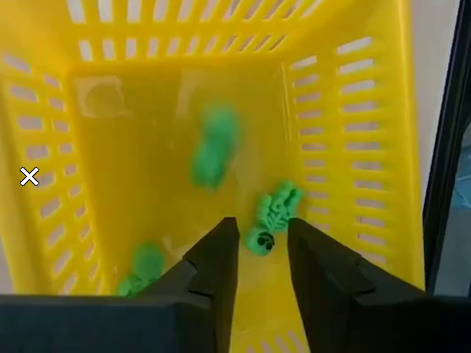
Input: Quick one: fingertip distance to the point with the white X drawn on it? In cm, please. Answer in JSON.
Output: {"estimate_cm": 7.1}
